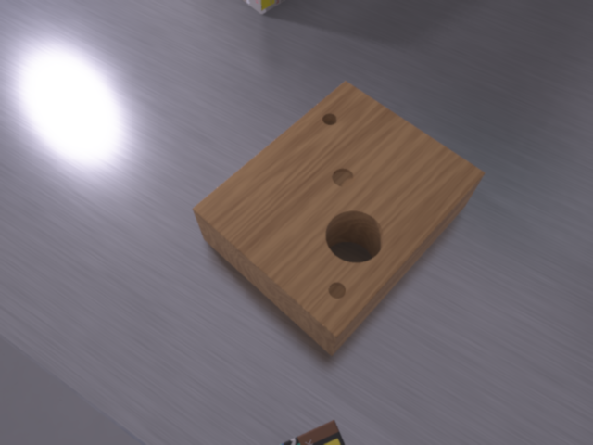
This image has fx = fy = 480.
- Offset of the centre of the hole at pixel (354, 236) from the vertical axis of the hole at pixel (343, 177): 5 centimeters
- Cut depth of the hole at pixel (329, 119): 1 centimeter
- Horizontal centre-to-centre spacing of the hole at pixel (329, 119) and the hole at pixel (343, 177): 6 centimeters
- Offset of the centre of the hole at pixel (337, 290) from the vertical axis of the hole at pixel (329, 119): 15 centimeters
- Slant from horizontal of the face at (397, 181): 0°
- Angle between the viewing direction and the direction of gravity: 29°
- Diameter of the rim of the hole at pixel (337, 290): 1 centimeter
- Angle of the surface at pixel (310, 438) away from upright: 89°
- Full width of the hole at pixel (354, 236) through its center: 4 centimeters
